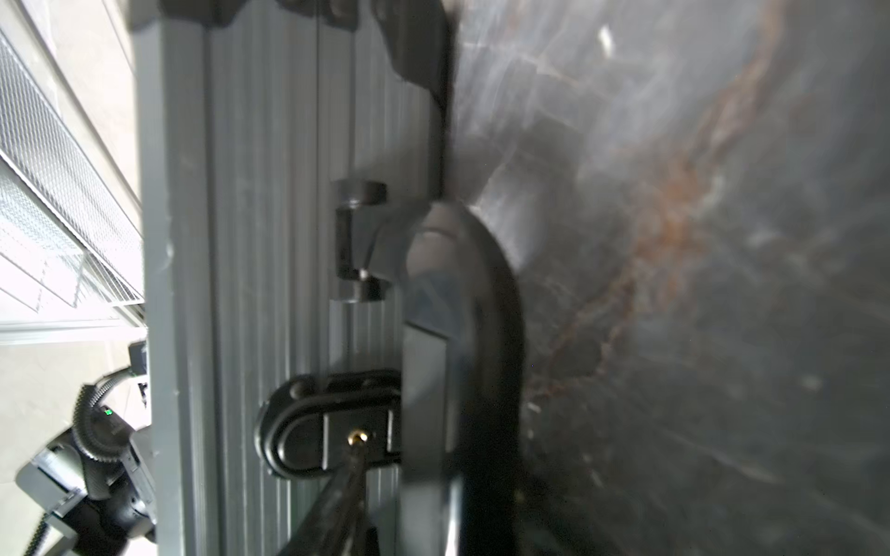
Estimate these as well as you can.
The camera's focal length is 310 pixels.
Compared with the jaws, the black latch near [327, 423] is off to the left.
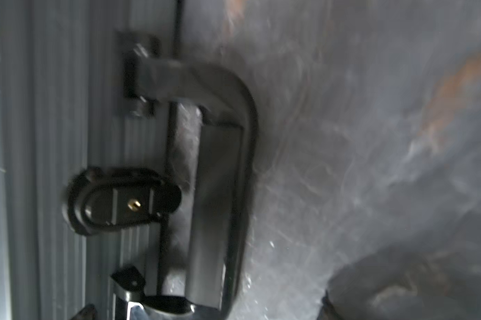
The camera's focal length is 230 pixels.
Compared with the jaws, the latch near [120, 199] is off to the left.
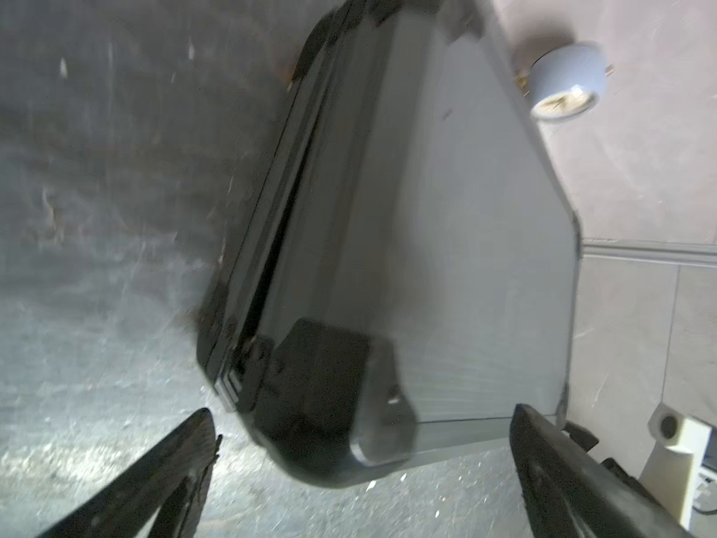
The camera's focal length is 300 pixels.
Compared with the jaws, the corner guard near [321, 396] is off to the left.
